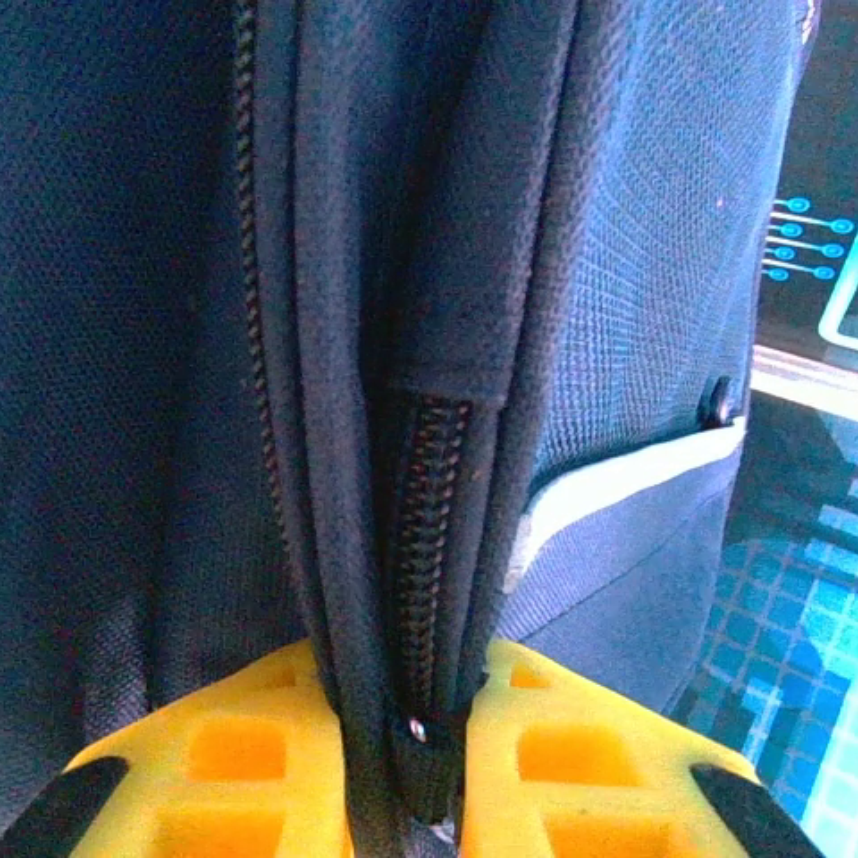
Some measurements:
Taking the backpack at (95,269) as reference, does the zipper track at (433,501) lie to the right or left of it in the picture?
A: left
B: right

B

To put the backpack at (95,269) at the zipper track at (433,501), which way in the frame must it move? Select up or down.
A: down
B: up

A

